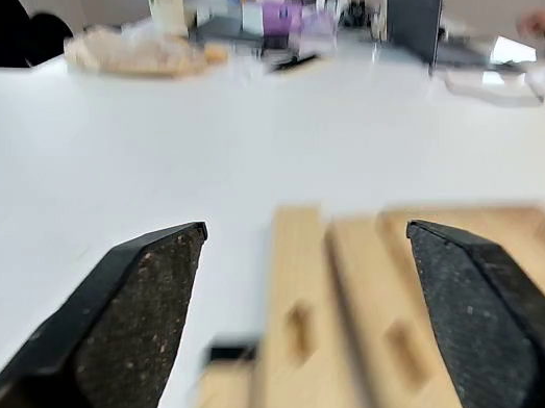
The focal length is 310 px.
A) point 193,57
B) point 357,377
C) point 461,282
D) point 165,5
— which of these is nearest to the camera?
point 461,282

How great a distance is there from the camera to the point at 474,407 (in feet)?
0.196

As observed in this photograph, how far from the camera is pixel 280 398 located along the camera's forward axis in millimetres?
132

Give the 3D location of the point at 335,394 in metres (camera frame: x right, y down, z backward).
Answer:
(0.026, 0.079, -0.128)

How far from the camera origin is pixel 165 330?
0.076 metres

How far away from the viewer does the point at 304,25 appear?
2.610ft

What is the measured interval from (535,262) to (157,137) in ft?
1.121

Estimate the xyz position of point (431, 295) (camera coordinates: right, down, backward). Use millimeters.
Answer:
(42, 24, -80)

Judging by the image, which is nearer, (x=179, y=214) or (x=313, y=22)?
(x=179, y=214)

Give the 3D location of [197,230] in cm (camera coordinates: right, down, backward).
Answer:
(-2.3, 0.8, -9.9)

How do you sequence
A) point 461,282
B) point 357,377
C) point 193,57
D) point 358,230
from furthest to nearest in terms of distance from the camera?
1. point 193,57
2. point 358,230
3. point 357,377
4. point 461,282

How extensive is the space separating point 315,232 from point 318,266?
0.029 metres

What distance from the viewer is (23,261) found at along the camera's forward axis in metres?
0.205

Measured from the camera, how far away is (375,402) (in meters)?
0.127

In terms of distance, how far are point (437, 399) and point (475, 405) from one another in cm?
8.2

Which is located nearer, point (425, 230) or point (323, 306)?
point (425, 230)

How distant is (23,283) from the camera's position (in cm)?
19.3

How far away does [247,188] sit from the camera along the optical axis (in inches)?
10.87

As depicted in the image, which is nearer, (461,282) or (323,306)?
(461,282)

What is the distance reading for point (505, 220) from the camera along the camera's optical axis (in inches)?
8.39

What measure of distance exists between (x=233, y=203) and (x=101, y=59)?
39.3cm

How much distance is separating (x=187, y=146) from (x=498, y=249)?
31.0 centimetres

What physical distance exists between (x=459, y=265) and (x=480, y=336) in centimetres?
1.5
